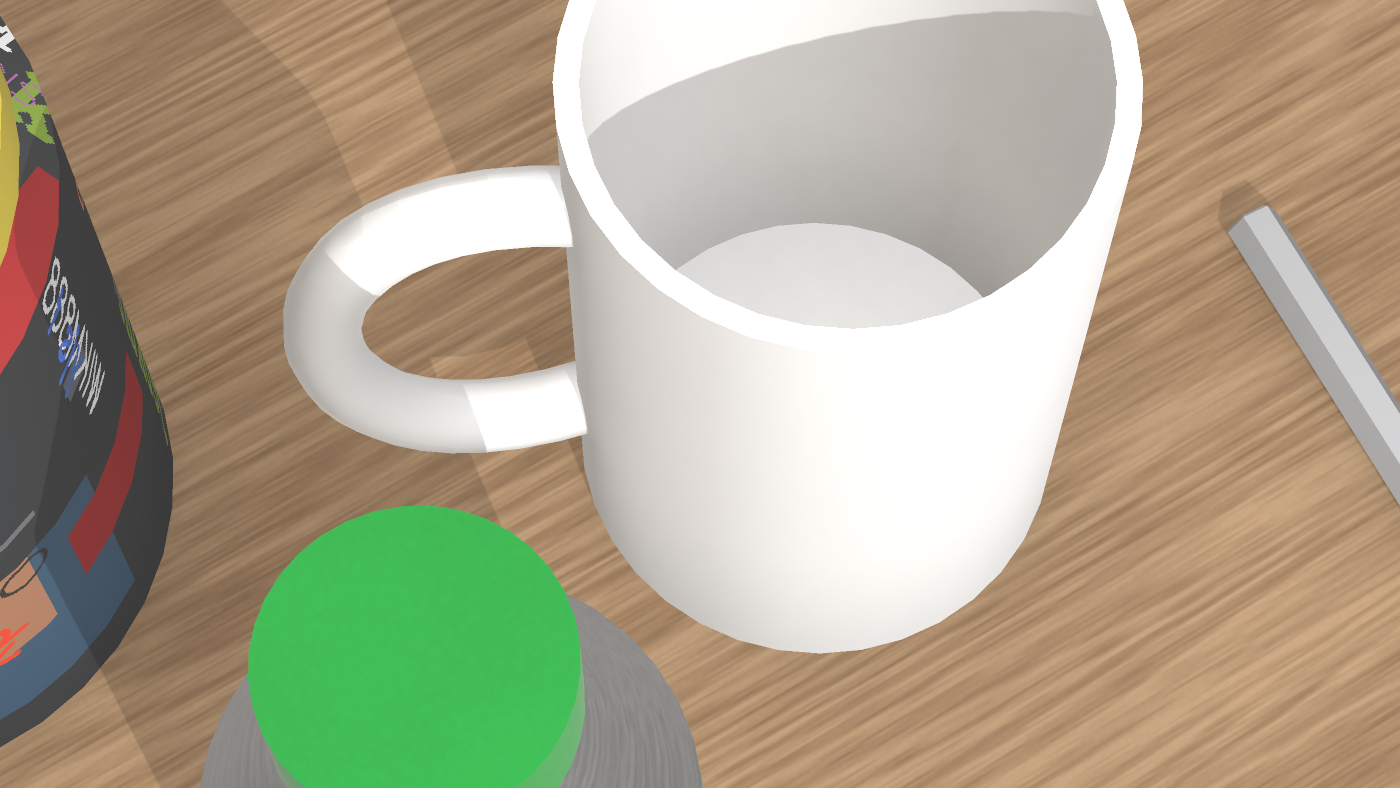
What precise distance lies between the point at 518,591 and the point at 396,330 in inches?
7.56

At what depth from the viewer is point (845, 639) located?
1.558 ft

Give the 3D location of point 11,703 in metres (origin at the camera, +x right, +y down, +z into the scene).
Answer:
(-0.092, 0.041, 0.457)

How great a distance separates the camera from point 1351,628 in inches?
18.95

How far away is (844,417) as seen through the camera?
39.7cm

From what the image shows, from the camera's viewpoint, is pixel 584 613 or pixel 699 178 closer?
pixel 584 613

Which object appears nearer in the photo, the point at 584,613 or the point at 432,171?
the point at 584,613

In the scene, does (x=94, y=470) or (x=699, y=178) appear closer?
(x=94, y=470)

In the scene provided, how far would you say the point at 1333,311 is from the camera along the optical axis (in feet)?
1.614

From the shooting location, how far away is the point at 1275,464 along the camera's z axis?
491 millimetres

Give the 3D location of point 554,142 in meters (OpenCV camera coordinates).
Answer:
(-0.022, -0.038, 0.510)

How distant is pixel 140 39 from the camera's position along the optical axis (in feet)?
1.693

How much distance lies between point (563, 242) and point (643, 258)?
1.00 inches

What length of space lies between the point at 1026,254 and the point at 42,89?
0.501ft

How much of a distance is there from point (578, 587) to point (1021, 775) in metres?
0.068

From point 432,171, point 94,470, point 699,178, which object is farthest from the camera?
point 432,171

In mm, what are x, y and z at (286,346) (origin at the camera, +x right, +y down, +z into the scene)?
(-52, -6, 429)

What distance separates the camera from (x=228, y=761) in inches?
13.57

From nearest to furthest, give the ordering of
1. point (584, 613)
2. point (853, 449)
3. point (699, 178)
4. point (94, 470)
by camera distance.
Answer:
point (584, 613) < point (853, 449) < point (94, 470) < point (699, 178)

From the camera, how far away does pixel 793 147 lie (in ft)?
1.564

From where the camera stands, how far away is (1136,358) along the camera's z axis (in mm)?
497

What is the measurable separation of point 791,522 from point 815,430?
3.2 cm

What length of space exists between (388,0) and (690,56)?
9.3 centimetres
